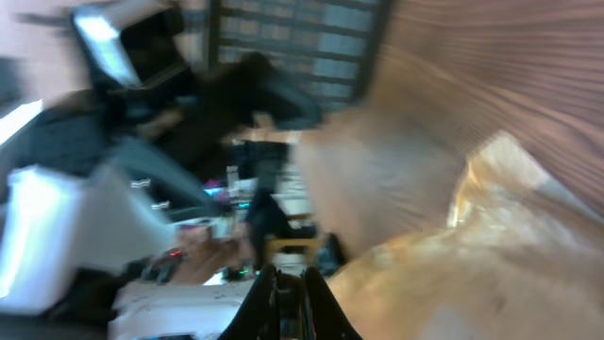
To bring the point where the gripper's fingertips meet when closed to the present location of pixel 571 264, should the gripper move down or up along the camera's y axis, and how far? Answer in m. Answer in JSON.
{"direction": "down", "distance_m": 0.035}

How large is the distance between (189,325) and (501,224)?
0.382m

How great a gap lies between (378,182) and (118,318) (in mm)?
391

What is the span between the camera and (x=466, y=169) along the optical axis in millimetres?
310

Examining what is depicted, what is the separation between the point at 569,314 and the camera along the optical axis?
212mm

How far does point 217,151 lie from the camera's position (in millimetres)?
241

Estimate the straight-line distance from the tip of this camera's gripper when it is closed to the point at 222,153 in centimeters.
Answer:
16.7

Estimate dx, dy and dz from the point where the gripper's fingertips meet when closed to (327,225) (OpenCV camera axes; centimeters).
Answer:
(5.9, 8.5, 55.3)

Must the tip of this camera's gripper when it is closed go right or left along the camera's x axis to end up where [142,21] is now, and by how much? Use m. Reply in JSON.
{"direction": "left", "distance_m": 0.090}

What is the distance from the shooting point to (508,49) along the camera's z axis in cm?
27.3

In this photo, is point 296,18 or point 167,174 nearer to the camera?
point 167,174

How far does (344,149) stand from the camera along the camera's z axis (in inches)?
23.03

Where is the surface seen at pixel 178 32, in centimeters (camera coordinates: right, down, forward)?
(-7.7, -8.7, 19.5)

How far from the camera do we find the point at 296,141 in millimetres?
897

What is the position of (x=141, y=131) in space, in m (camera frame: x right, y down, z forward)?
(-0.109, -0.025, 0.210)

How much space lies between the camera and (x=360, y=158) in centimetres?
52.2

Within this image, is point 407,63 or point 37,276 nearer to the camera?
point 37,276

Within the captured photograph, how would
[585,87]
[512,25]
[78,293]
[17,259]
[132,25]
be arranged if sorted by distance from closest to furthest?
[132,25]
[585,87]
[512,25]
[17,259]
[78,293]

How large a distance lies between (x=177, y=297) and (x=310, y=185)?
41.9 centimetres

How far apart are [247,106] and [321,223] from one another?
1.531ft

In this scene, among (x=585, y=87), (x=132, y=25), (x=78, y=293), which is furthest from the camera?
(x=78, y=293)

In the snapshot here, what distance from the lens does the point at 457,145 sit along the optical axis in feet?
1.063

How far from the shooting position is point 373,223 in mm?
475

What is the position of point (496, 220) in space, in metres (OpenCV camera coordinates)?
(0.174, 0.046, 0.267)

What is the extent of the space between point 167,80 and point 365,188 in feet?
1.208

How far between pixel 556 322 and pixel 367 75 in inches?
15.35

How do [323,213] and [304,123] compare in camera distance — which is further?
[323,213]
